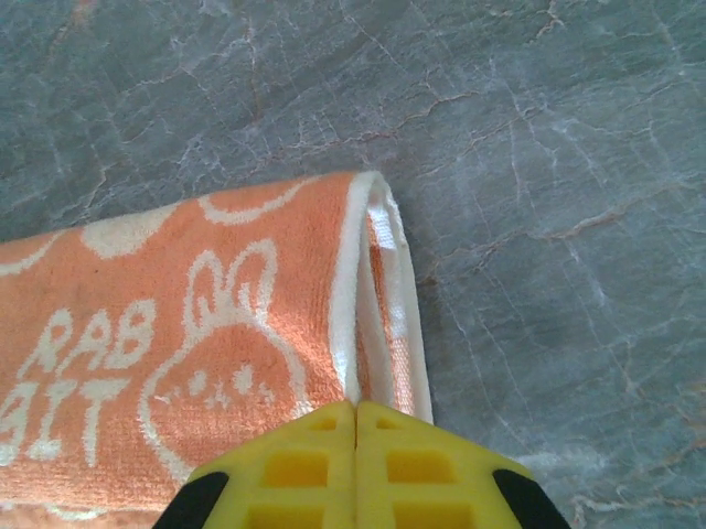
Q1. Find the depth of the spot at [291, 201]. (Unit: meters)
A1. 0.128

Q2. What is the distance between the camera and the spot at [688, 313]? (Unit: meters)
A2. 0.129

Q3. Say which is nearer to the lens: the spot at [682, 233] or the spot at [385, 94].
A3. spot at [682, 233]

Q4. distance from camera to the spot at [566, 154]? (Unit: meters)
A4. 0.137

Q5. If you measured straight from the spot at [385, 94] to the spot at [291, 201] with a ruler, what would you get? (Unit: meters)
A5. 0.057

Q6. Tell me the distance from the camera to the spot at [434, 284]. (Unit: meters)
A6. 0.151

